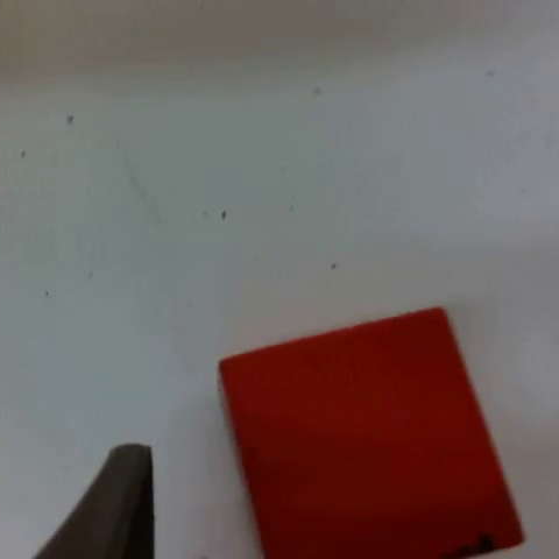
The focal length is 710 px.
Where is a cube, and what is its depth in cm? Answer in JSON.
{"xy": [366, 438], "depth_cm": 14.3}
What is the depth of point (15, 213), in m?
0.211
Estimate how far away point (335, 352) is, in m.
0.149
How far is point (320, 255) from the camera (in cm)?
20.7
